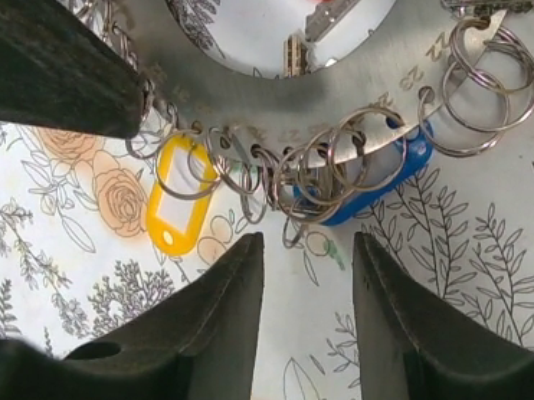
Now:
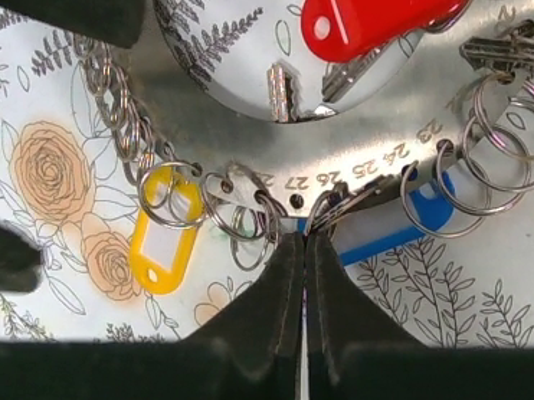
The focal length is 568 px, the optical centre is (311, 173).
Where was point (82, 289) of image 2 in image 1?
[93, 227]
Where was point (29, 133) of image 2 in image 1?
hidden
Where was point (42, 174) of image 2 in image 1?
hidden
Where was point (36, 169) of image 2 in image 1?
hidden
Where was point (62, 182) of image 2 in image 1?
hidden
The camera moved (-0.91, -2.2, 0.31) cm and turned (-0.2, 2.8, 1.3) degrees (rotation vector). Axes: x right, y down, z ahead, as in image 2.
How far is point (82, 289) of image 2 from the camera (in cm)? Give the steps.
Same point in image 1: (93, 227)
Lens distortion: small
Without the rotation = (93, 227) rotated by (0.2, -2.8, -1.3) degrees = (62, 231)
Shift in y = 231 - 289 = -58 px
Pixels from centre = 231 - 173 = 58 px
Depth = (focal length * move down - pixels from centre * move ahead) / shift = (568 * (-2.2) - 58 * 0.31) / (-58) = (-1249.6 - 17.98) / (-58) = -1267.58 / (-58) = 21.9 cm
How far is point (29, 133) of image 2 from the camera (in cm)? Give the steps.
Same point in image 1: hidden, so can't triangulate
Depth by eye: about 20.8 cm
